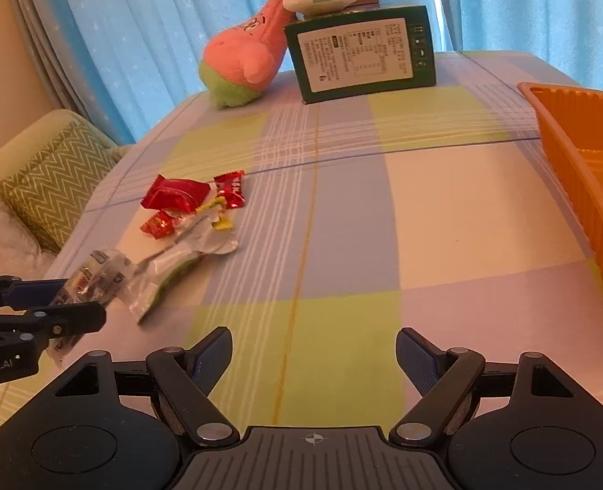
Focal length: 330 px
(1) Would the surface at (55, 119) be more than 20 inches from the camera in this shot? (Y/N)
Solution: Y
(2) If I drew a straight line from the surface at (281, 415) to the surface at (160, 294), how long would it be? Answer in inches. Round it.
Solution: 6
(3) So how far is the surface at (227, 125) from the surface at (211, 321)? Answer in inches. Round it.
Solution: 14
(4) How far is the surface at (286, 278) to the surface at (55, 119)? Answer in inches. Round it.
Solution: 54
(5) Pick the farther one: the surface at (590, 205) or the surface at (160, 294).
Solution: surface at (160, 294)
(6) Report the depth value at the surface at (281, 415). Answer in inches. Round it.
Solution: 7
